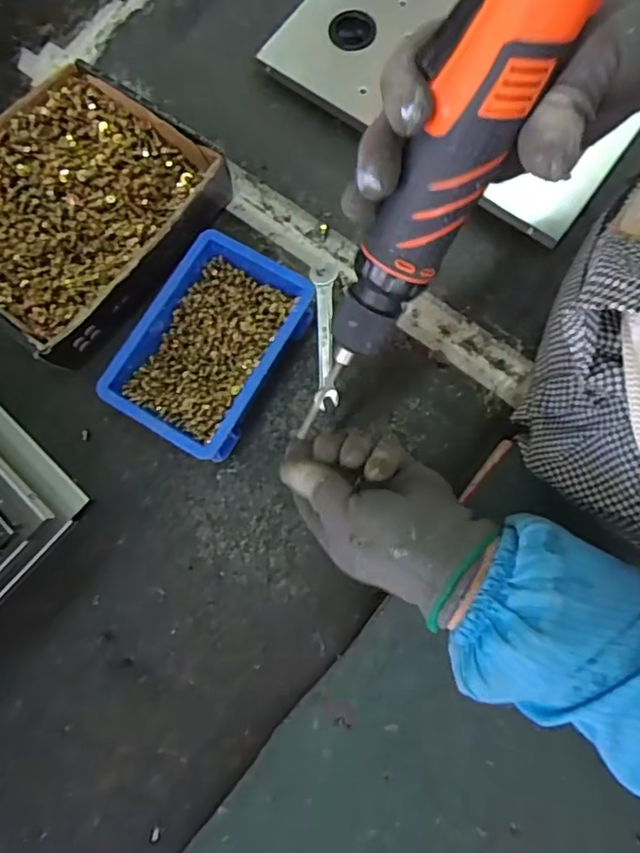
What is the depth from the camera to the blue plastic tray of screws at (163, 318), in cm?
43.5
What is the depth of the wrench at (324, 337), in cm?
46.0
